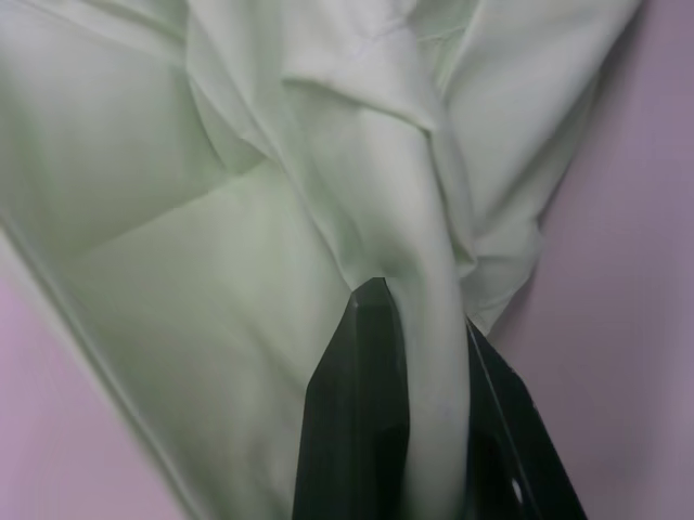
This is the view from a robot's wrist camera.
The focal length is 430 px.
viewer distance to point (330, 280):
9.7 cm
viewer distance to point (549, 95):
9.8 cm
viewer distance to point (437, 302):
7.0 cm
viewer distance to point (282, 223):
10.3 cm
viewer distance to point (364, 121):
7.6 cm
